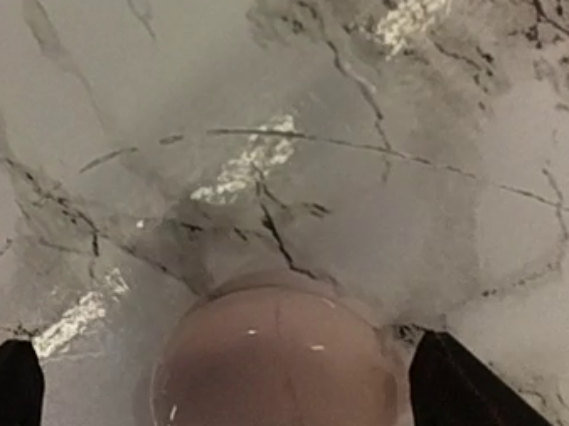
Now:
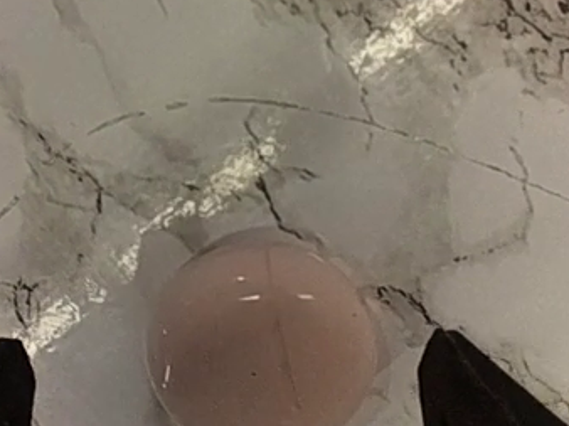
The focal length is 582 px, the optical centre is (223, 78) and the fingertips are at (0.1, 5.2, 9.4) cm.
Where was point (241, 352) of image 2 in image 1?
[249, 398]
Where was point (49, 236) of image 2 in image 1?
[46, 280]
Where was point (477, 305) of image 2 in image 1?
[507, 340]
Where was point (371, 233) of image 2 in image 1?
[391, 269]
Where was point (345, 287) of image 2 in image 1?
[363, 330]
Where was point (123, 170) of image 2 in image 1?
[118, 211]
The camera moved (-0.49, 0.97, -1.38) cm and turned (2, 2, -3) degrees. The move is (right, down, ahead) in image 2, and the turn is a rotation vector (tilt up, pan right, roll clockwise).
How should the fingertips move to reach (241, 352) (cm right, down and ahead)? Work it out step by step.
Match in image 1: (249, 398)
Lens distortion: too large to triangulate
Depth ≈ 10.5 cm
Right of the camera ≈ 0.4 cm
Down from the camera ≈ 5.4 cm
Offset = (right, down, depth) - fingertips = (0.4, 5.4, 10.5) - (0.1, 5.2, 9.4) = (0.3, 0.2, 1.1) cm
Is that point where the fingertips would close? maybe
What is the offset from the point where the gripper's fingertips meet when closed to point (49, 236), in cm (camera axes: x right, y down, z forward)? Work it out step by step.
Match in image 1: (46, 280)
Lens distortion: too large to triangulate
Depth ≈ 13.5 cm
Right of the camera ≈ -4.3 cm
Down from the camera ≈ 3.9 cm
Offset = (right, down, depth) - fingertips = (-4.3, 3.9, 13.5) - (0.1, 5.2, 9.4) = (-4.4, -1.3, 4.1) cm
Is that point where the fingertips would close? no
